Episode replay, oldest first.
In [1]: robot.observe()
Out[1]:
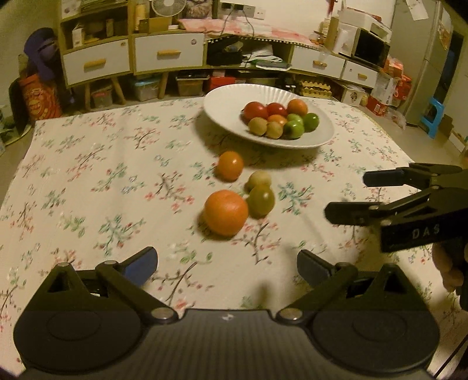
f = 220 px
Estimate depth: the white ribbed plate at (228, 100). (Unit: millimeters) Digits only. 342
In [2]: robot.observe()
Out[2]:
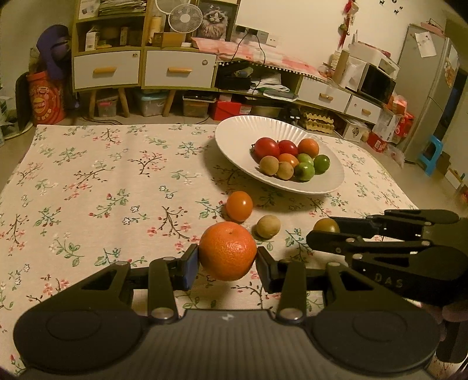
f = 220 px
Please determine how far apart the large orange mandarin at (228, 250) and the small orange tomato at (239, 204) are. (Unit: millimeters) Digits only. 107
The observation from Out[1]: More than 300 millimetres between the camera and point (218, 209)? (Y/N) N
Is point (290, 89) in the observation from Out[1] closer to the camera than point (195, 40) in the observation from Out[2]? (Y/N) N
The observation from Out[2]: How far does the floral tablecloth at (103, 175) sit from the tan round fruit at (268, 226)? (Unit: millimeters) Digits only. 211
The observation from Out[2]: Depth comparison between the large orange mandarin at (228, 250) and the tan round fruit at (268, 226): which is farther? tan round fruit
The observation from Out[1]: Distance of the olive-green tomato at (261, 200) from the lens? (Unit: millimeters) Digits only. 216
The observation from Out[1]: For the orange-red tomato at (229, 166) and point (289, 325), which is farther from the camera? orange-red tomato at (229, 166)
